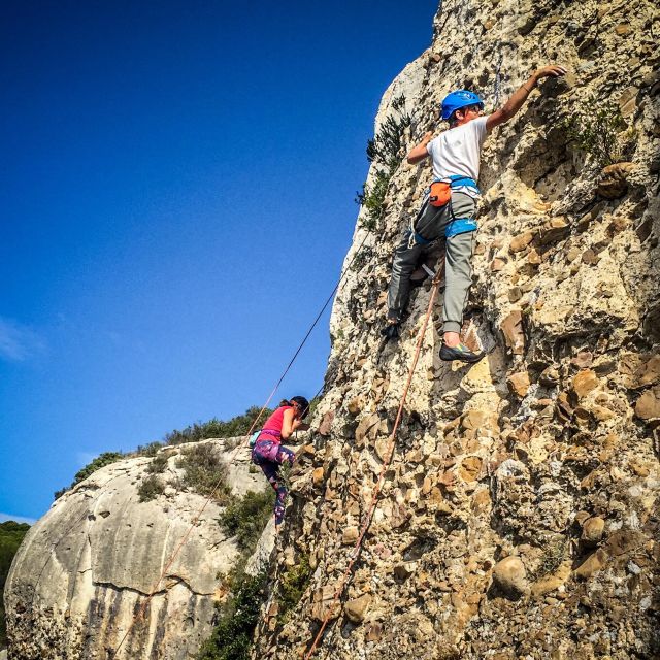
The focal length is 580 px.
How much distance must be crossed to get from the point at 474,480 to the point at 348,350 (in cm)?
468

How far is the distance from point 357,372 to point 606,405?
4.54 metres

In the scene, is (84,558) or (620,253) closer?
(620,253)

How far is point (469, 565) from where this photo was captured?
5129mm

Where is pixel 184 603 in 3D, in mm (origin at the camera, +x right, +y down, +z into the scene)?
(-3693, 6929, 14555)

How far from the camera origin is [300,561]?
769cm

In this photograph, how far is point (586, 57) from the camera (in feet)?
23.2

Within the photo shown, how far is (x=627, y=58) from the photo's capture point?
6.46 meters

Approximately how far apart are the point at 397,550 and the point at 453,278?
3102 mm

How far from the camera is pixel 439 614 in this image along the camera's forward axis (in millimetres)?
5070

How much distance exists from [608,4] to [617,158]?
2616mm

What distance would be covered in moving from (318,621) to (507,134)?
6.46 metres

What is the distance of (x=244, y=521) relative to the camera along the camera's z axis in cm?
1573

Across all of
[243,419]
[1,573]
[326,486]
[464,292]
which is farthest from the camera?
[1,573]

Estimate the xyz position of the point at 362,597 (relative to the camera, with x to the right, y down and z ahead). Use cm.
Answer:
(34, 281, 603)

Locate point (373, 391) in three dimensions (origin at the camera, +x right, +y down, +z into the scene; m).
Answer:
(0.61, 0.86, 8.02)

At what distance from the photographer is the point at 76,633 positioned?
1501 cm

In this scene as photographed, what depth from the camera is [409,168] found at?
1053cm

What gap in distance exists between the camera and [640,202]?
541cm

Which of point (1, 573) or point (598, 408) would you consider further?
point (1, 573)

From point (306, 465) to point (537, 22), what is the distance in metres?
7.31

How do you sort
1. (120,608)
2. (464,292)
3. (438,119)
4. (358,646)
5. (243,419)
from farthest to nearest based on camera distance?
(243,419)
(120,608)
(438,119)
(464,292)
(358,646)

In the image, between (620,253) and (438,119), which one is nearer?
(620,253)
